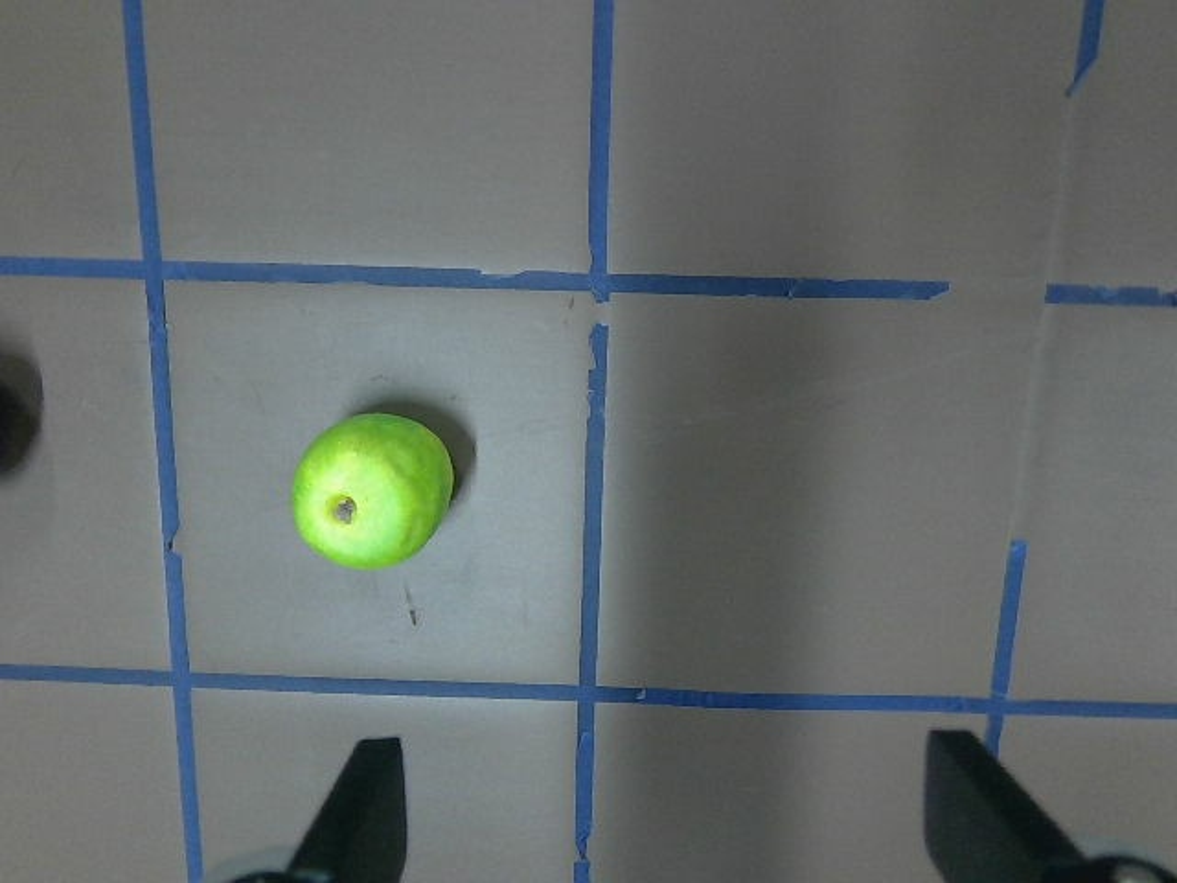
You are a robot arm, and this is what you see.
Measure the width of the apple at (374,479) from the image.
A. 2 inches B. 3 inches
B. 3 inches
